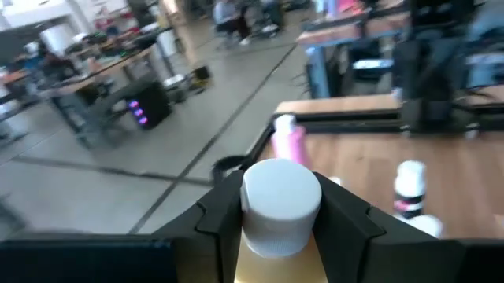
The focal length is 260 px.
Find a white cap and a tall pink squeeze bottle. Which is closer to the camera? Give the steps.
White cap: pixel (280, 189), depth ≈ 8.3 cm
Tall pink squeeze bottle: pixel (287, 138), depth ≈ 40.5 cm
Depths: 8.3 < 40.5
Closer to the camera: white cap
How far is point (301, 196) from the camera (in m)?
0.081
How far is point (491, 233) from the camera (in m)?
0.332
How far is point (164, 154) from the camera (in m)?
2.822
